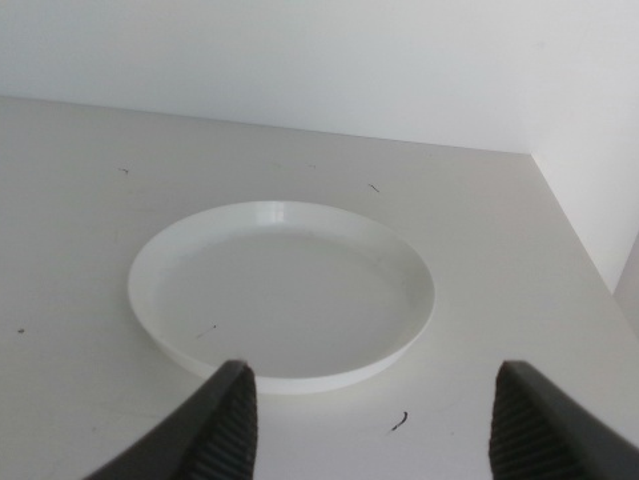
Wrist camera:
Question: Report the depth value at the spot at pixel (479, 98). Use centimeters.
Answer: 60.1 cm

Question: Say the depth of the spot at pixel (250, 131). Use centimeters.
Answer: 62.2 cm

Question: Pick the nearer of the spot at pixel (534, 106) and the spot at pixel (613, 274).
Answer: The spot at pixel (534, 106)

